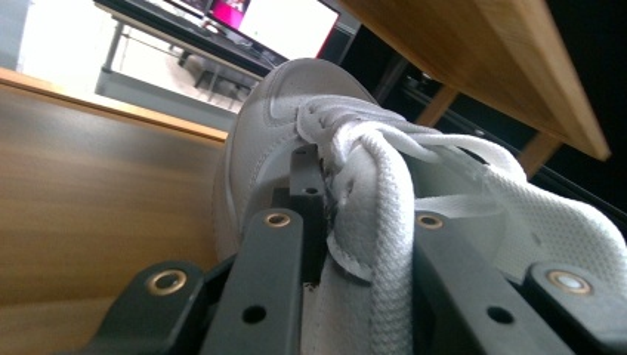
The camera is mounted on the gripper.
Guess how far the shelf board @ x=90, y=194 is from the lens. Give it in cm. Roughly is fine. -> The depth is 18 cm.
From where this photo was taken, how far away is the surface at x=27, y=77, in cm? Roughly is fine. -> Somewhere near 24 cm.
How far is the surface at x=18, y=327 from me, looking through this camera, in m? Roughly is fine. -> 0.11 m or so.
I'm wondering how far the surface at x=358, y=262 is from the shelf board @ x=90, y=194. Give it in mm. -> Just about 169 mm.
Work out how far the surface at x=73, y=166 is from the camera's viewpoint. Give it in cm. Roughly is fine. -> The depth is 19 cm.
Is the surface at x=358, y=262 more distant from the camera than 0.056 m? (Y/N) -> Y.
